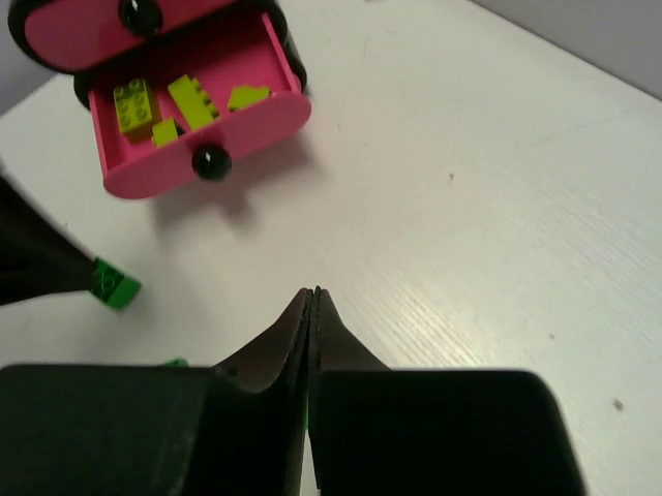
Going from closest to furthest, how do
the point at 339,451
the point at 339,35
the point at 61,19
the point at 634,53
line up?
the point at 339,451 < the point at 61,19 < the point at 634,53 < the point at 339,35

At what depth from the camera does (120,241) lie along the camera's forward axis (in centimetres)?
41.6

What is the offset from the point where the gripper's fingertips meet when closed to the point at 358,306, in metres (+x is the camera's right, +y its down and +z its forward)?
(0.028, 0.026, 0.180)

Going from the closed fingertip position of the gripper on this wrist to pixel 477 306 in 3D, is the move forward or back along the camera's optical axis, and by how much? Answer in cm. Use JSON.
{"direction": "forward", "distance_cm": 15.8}

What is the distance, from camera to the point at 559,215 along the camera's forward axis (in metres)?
0.319

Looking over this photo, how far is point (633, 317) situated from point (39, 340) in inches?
20.07

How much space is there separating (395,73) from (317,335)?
0.383 meters

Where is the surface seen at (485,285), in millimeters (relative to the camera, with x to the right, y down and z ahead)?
(119, 24, 311)

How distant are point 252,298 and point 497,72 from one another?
31.4cm

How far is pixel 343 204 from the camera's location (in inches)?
14.55

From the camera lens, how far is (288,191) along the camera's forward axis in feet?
1.280

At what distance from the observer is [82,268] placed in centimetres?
25.9

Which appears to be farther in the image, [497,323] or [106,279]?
[106,279]

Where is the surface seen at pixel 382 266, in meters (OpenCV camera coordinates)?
(0.042, 0.010, 0.338)

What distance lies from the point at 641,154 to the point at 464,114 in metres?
0.145

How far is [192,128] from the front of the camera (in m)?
0.327

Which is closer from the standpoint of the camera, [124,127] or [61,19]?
[61,19]

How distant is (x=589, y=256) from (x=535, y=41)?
226 mm

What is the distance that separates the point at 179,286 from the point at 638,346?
367mm

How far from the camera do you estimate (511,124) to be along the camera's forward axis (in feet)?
1.184

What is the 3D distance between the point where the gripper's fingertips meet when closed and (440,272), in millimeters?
198

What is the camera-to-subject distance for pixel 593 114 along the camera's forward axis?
0.345 metres

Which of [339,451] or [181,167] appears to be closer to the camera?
[339,451]

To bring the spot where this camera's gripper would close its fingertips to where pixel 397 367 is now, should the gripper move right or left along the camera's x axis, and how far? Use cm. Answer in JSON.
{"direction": "right", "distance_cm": 5.6}

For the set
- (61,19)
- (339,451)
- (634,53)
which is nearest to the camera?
(339,451)

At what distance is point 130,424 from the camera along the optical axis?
0.031m

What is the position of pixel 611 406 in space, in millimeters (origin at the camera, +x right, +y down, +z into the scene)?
(183, 100, 262)
